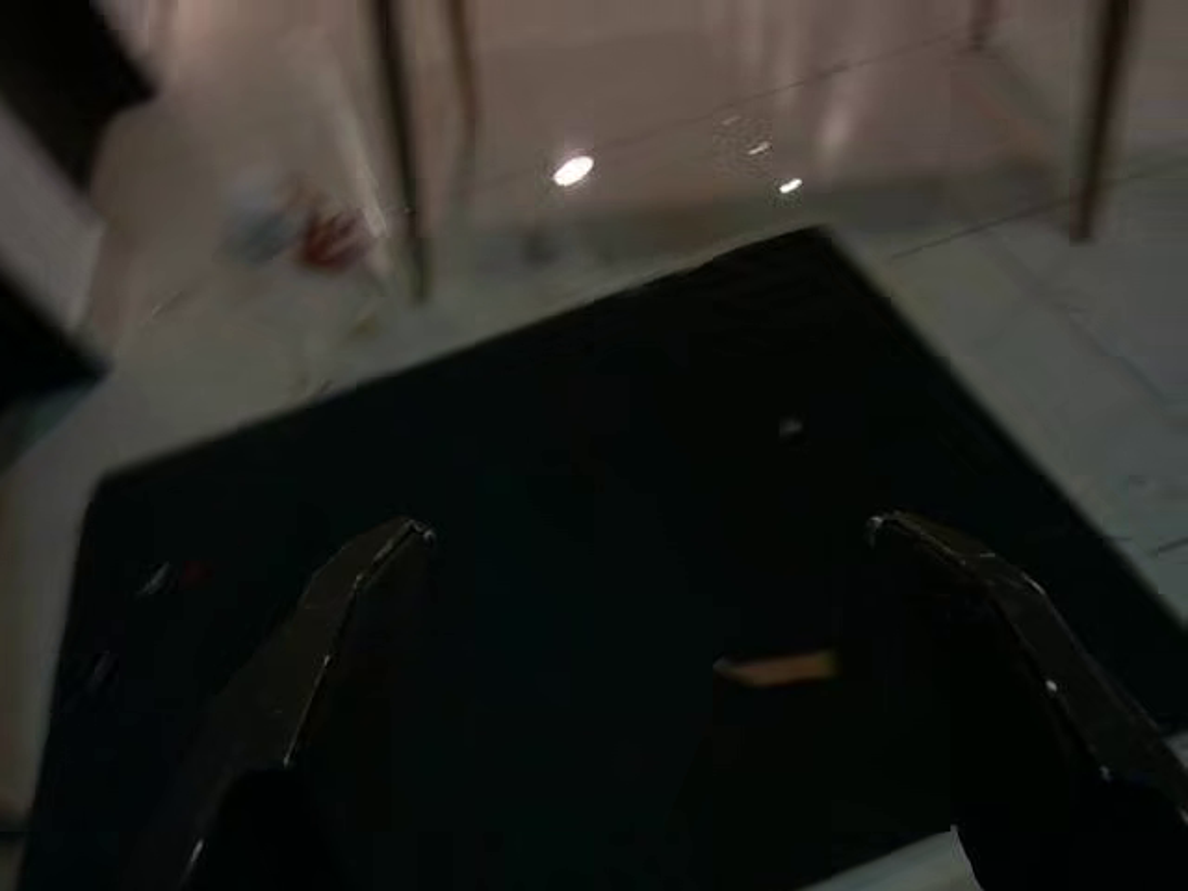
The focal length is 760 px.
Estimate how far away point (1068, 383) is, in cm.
99.2
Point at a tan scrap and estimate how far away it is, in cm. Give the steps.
Location: (776, 667)
Opposite edges: (721, 675), (838, 665)
Apparent size = sqrt((838 - 721)**2 + (675 - 665)**2) = 117 px
Physical size ~ 12.6 cm
Distance from the camera = focal length * physical size / apparent size = 760 * 12.6 / 117 = 81.8 cm
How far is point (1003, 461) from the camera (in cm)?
93.9
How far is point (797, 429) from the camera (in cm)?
100.3
